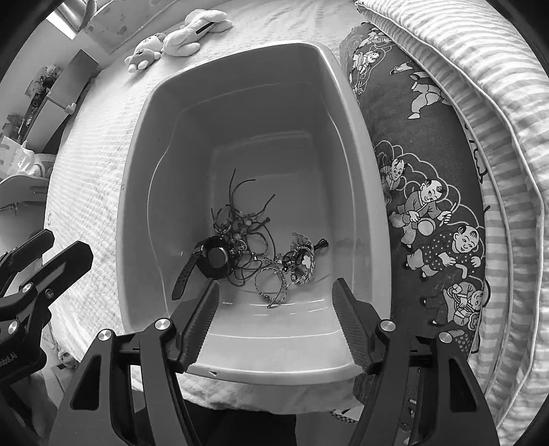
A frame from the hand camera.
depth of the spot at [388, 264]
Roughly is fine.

13 centimetres.

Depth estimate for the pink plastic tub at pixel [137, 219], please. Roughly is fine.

20 centimetres.

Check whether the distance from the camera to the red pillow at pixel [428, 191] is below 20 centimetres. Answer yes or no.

Yes.

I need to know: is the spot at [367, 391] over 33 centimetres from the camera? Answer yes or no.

No.

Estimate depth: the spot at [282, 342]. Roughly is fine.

19 centimetres.

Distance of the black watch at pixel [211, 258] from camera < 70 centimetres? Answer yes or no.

Yes.

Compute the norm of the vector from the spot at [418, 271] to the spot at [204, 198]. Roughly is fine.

34 centimetres.

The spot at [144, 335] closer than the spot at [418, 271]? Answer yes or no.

Yes.

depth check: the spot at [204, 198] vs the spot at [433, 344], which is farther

The spot at [204, 198].

